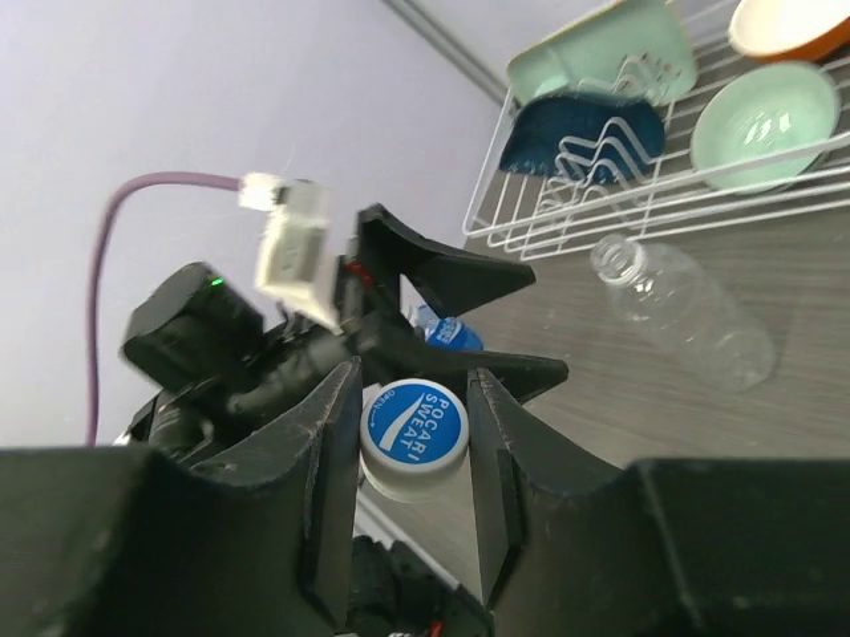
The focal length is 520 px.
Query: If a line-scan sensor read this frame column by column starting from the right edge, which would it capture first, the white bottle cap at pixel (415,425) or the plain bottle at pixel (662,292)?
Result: the plain bottle
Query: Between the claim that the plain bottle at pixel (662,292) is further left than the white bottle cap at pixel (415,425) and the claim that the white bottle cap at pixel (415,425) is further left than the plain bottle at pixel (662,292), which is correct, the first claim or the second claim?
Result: the second claim
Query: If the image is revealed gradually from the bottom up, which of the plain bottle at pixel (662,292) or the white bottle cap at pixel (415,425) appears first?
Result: the white bottle cap
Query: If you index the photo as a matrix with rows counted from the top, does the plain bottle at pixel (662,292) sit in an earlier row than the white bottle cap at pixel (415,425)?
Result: yes
